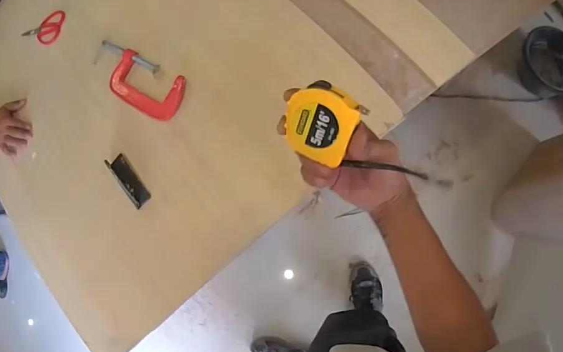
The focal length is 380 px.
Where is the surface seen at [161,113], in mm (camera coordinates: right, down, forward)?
(-219, -124, 683)

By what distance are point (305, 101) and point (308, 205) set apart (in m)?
1.103

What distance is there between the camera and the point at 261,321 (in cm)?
141.6

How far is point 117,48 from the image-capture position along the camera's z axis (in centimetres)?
71.7

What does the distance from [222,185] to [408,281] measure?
361 mm

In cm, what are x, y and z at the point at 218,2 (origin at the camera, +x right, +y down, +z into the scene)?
(-12.0, -34.7, 69.0)

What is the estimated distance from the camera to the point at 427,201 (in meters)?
1.340

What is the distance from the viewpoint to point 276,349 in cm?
130.4

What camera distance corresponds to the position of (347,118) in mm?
349

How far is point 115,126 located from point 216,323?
1.028 m

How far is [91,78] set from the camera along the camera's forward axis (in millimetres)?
734

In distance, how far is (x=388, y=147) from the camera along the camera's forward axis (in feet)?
1.276

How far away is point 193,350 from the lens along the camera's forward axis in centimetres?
144.9

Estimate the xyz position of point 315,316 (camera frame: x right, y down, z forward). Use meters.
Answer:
(0.128, 0.516, 1.345)

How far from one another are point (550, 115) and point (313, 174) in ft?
4.651

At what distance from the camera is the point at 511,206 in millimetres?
1145
